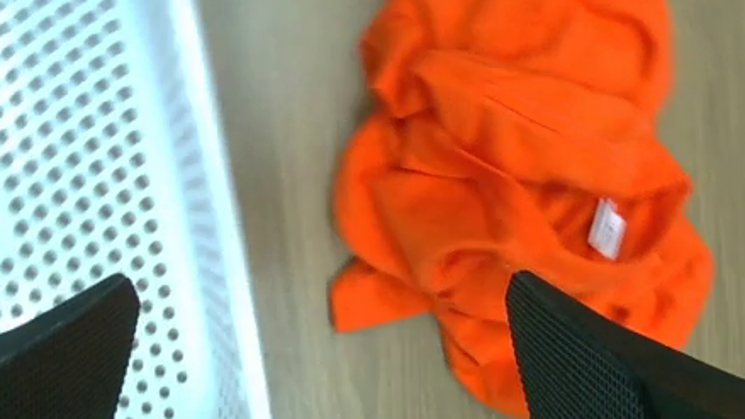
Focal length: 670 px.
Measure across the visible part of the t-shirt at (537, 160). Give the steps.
Actual size ≈ 18.9 cm
Opposite edges: (362, 124), (689, 192)
Apparent size = √((689 - 362)² + (192 - 124)²) = 334 px
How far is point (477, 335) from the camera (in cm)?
38.4
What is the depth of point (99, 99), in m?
0.338
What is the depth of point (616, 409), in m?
0.090
